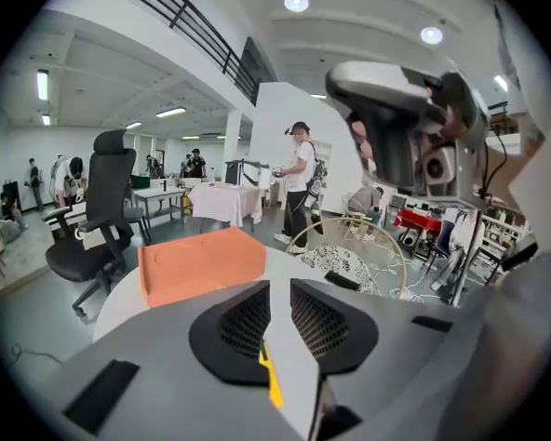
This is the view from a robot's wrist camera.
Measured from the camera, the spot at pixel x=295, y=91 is 289 cm away.
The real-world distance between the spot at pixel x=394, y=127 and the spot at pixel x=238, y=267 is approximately 32 cm.
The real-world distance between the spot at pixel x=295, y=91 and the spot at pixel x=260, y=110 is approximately 109 cm.
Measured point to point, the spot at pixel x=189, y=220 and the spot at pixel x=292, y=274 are 237 cm apart.
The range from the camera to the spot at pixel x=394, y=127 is 7 cm.
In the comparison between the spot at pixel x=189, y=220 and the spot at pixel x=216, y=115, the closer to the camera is the spot at pixel x=189, y=220.
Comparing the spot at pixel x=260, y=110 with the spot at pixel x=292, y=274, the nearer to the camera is the spot at pixel x=292, y=274.
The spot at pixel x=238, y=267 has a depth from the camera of 28 cm.
